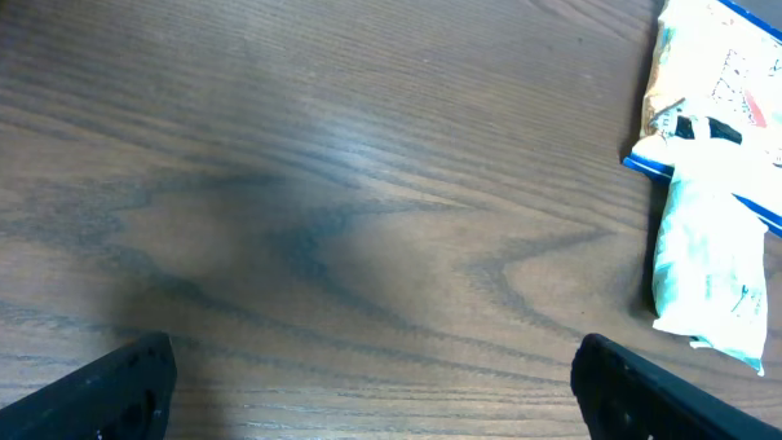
1. Does the packet at (x=708, y=144) lie left or right of the jaws?
A) right B) left
A
2. I want to know how far the packet at (x=708, y=144) is from the camera.
A) 16.8 in B) 11.5 in
B
